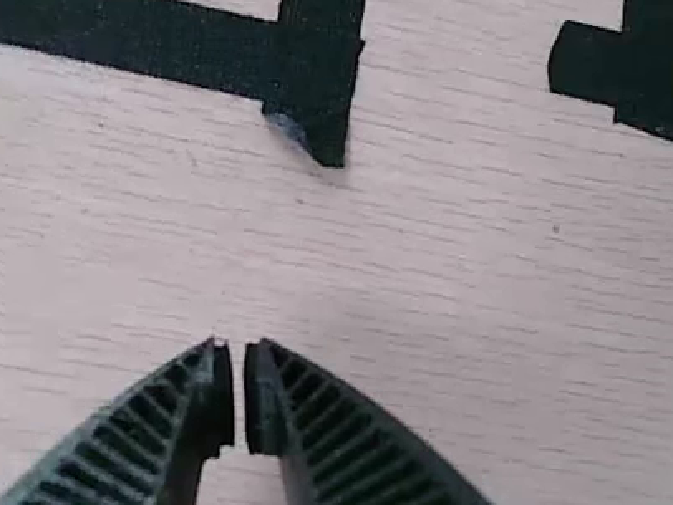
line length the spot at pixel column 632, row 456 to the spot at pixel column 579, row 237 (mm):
48
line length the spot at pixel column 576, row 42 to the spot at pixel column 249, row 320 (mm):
100
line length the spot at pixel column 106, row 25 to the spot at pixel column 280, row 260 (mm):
63
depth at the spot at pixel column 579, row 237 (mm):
171
